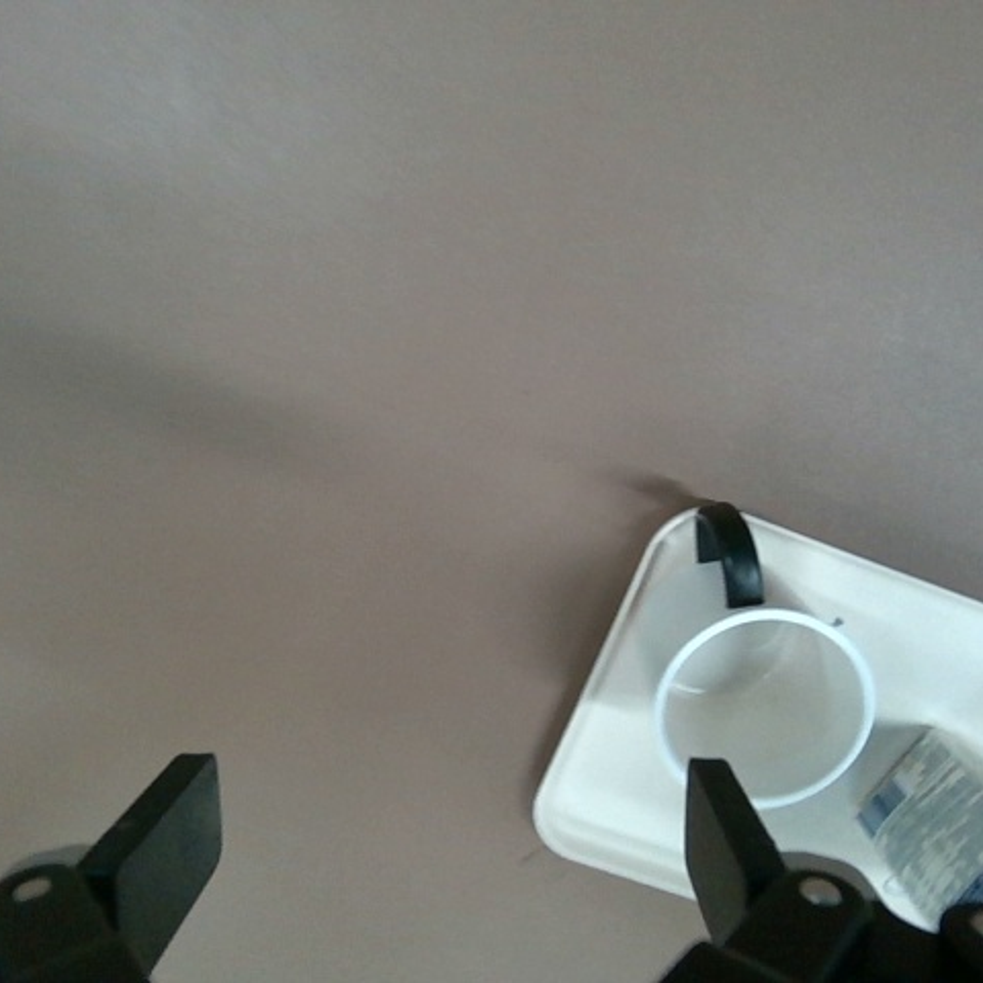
Operator: Turn this picture through a full turn: is the black handle then on the right or left of it? Answer in JSON.
Robot: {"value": "right"}
Operator: If this photo were rotated 90 degrees counterclockwise, would the cup end up nearer the top or bottom? Answer in JSON.
Robot: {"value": "top"}
Operator: If you spun the picture half a turn, which of the cup or the black handle would sit higher in the frame? Answer in JSON.
Robot: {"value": "the cup"}
